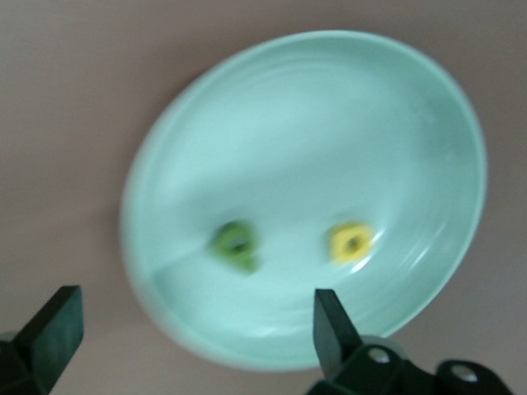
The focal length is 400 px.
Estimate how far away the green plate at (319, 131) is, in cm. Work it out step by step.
Actual size ≈ 21.1 cm
Opposite edges: (127, 271), (478, 125)
Size in the image = √((478 - 127)² + (271 - 125)²) = 380 px
Depth = focal length × actual size / size in the image = 400 × 21.1 / 380 = 22.2 cm
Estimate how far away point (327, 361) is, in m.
0.127
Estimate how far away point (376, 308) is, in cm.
25.2
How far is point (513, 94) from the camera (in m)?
0.234
